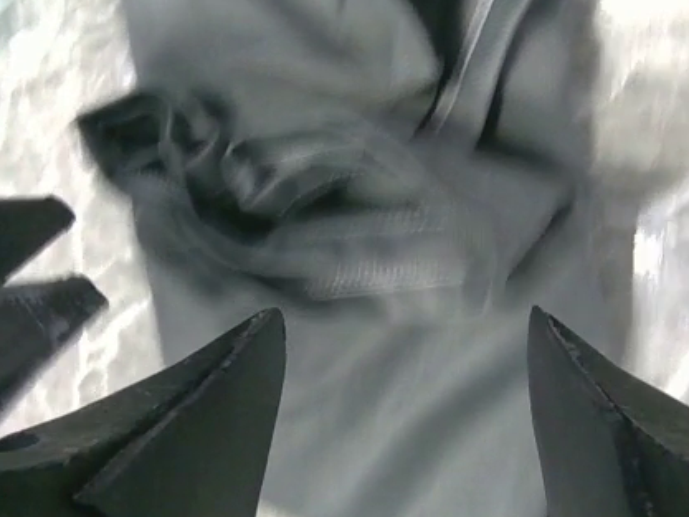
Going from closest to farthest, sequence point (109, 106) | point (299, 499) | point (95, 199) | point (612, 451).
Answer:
point (612, 451) < point (109, 106) < point (299, 499) < point (95, 199)

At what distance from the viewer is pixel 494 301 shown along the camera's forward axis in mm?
211

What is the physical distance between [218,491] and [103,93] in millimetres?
260

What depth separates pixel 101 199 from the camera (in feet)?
1.156

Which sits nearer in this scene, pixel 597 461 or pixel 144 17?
pixel 597 461

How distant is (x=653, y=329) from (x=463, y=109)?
0.088m

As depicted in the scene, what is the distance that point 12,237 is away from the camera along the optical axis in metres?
0.280

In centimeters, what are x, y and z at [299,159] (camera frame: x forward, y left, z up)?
(20.4, 1.3, 3.1)

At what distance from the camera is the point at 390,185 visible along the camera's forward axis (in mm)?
202

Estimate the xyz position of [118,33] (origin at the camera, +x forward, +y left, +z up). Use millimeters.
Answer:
(301, 100, 100)

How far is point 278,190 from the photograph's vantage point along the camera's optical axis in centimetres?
20.9

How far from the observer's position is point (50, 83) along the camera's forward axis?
13.67 inches

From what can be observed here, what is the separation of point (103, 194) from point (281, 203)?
171mm

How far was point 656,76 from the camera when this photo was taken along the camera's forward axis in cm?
16.3

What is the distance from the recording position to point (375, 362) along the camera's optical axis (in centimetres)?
24.6

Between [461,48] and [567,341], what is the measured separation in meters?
0.105

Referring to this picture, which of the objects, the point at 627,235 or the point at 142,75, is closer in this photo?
the point at 627,235

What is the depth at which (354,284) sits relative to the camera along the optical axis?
21.6 cm

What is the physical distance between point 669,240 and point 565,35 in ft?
0.214

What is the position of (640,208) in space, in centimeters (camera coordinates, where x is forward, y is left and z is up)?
(17.7, -8.5, 1.4)

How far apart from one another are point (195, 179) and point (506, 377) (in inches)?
5.01

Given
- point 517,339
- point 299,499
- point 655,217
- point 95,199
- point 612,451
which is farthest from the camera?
point 95,199

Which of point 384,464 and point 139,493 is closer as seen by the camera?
point 139,493
